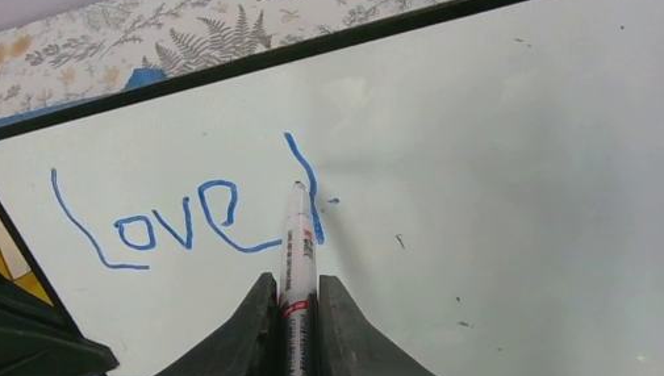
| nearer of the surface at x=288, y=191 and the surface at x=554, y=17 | surface at x=554, y=17 |
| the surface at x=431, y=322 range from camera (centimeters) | 24.2 |
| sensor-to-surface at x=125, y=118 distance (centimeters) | 22.7 |
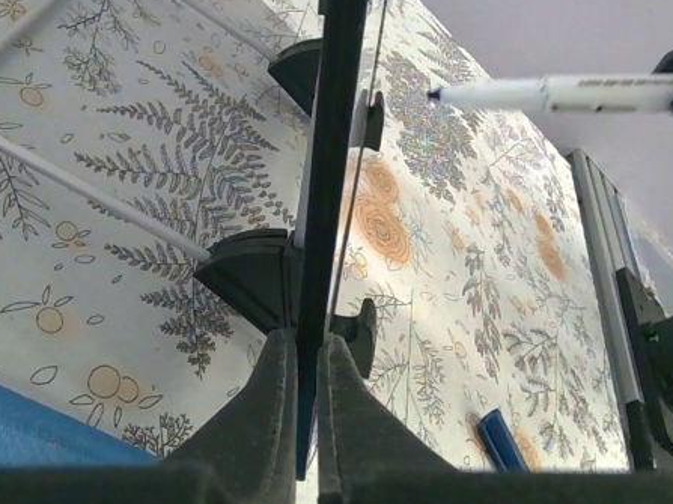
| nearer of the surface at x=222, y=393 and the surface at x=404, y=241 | surface at x=222, y=393 |
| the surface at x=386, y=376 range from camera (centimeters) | 29.8 |
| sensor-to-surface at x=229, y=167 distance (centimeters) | 29.8 |
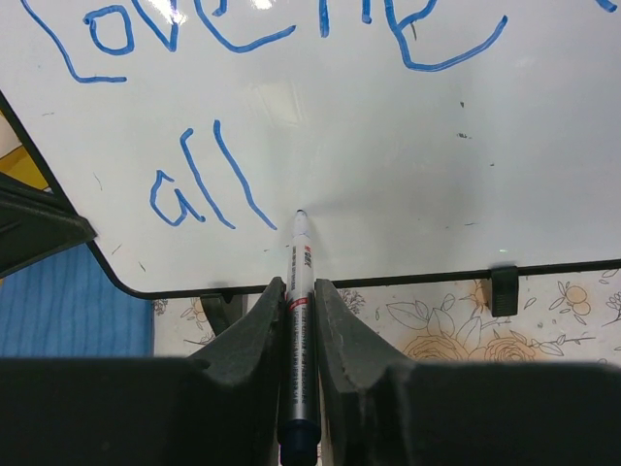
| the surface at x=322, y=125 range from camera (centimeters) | 17.9 |
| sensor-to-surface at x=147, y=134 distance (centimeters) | 19.2 |
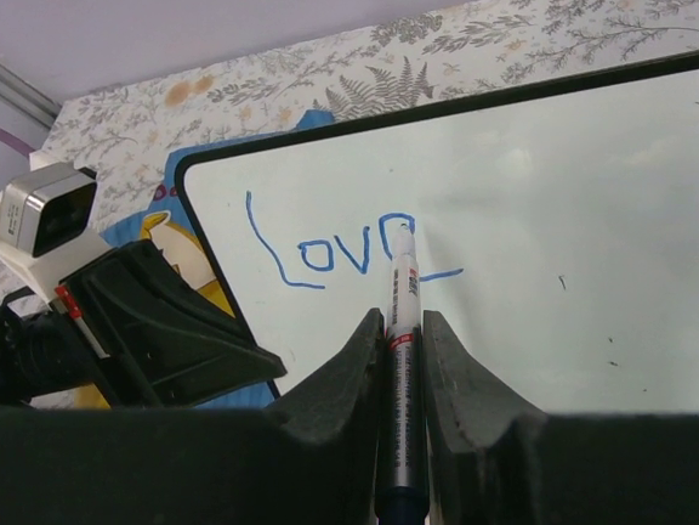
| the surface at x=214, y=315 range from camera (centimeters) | 33.2 |
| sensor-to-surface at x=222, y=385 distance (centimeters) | 33.2 |
